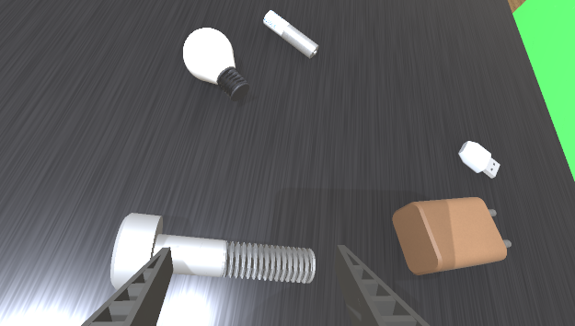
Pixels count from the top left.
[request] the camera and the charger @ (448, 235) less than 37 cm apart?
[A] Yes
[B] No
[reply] [A] Yes
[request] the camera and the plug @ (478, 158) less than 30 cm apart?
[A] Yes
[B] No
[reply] [A] Yes
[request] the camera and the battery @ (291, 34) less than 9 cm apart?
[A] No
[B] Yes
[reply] [A] No
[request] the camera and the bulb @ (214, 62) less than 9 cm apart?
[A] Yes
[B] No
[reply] [B] No
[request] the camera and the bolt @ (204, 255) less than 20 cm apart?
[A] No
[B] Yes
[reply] [B] Yes
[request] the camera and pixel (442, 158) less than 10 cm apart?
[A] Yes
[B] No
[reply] [B] No
